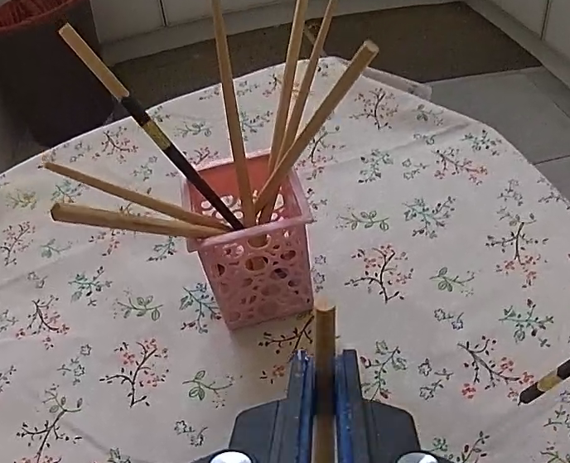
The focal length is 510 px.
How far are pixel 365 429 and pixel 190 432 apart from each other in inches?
10.50

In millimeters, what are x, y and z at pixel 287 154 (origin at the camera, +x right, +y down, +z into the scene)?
(1, -49, 322)

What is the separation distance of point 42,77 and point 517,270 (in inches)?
36.49

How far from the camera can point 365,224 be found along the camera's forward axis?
43.8cm

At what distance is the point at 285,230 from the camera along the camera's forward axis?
1.011ft

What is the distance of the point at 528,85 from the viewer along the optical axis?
1.03 metres

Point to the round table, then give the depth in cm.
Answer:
(495, 230), 41.7 cm

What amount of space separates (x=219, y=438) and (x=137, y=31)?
1125mm

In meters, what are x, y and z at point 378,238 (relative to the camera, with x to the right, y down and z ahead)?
(0.078, 0.005, 0.425)

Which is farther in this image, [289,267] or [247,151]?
[247,151]

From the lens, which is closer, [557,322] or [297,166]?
[557,322]

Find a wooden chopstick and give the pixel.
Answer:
(322, 446)

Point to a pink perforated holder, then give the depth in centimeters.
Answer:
(258,259), 33.2 centimeters

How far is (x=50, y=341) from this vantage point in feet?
1.26

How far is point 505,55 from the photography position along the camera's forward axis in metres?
1.13

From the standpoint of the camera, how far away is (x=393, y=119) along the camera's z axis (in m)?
0.53

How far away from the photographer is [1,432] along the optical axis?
330 mm

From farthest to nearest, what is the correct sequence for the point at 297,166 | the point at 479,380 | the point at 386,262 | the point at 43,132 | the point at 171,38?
1. the point at 171,38
2. the point at 43,132
3. the point at 297,166
4. the point at 386,262
5. the point at 479,380

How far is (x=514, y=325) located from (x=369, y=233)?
0.14m

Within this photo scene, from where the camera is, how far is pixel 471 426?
0.30 m
